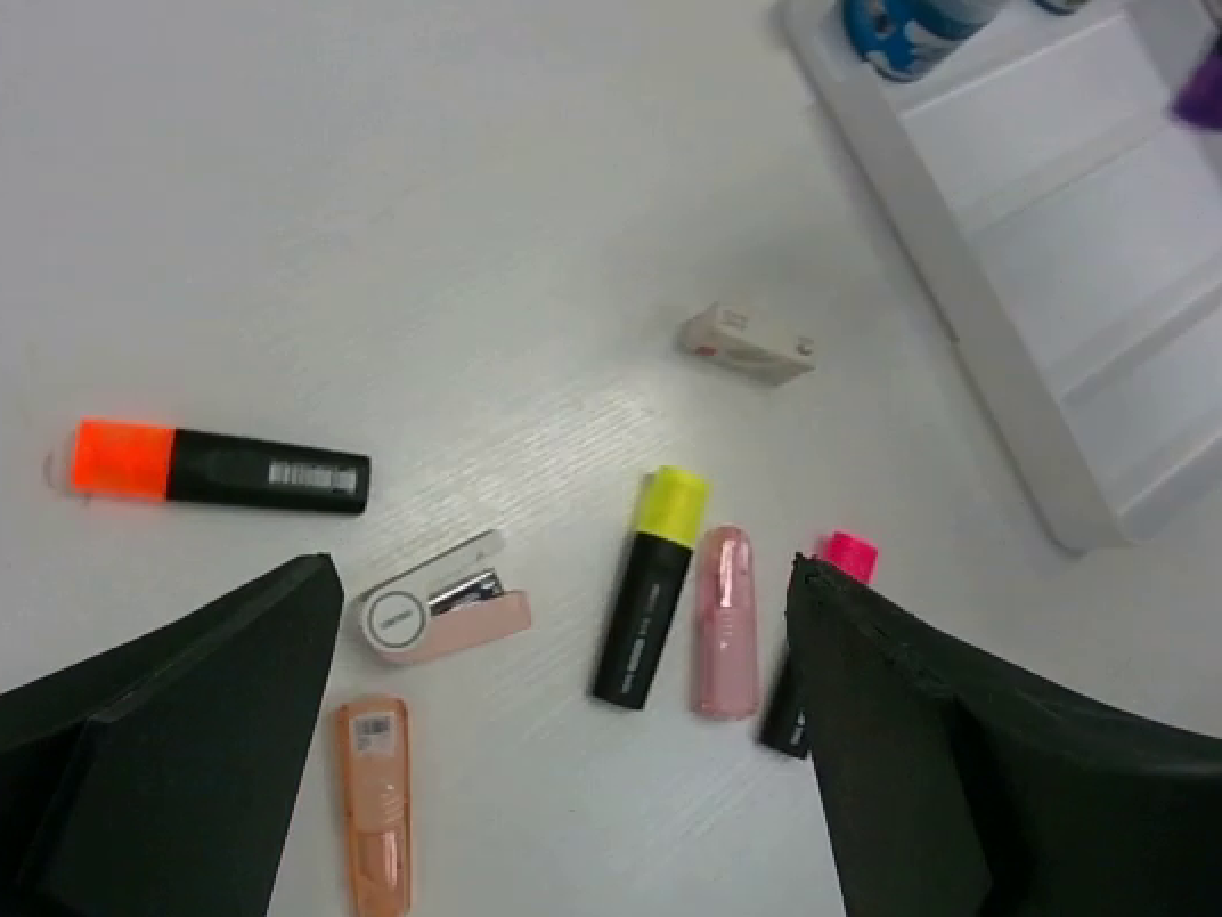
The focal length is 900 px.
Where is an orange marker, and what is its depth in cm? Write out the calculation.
Position in the image: (121, 459)
Endpoints: (75, 454), (369, 490)
Apparent span = √((369 - 75)² + (490 - 454)²) = 296 px
True span ≈ 10.4 cm
Distance = focal length · true span / apparent span = 900 · 10.4 / 296 = 31.6 cm
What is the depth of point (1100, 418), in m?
0.503
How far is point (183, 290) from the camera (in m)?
0.350
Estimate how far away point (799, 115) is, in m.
0.468
